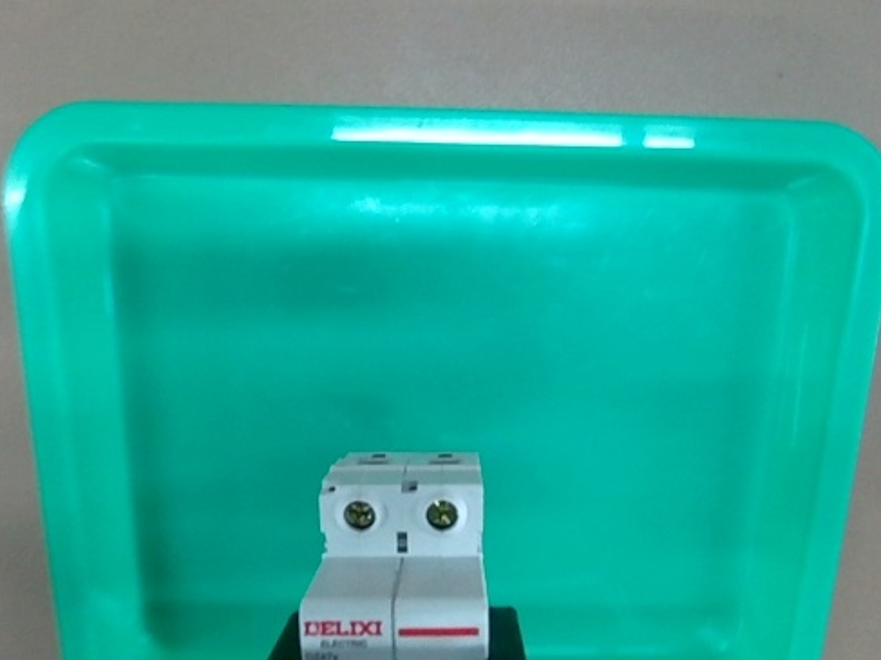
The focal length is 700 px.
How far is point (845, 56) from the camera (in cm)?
27.4
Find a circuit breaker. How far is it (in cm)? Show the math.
Location: (398, 588)
Edges: (299, 619), (489, 619)
Span in the image = 489 - 299 = 190 px
Physical span ≈ 3.6 cm
Depth = focal length · physical span / span in the image = 700 · 3.6 / 190 = 13.3 cm
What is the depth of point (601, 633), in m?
0.332
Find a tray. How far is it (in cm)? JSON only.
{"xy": [444, 156], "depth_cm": 26.1}
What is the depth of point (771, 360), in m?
0.302
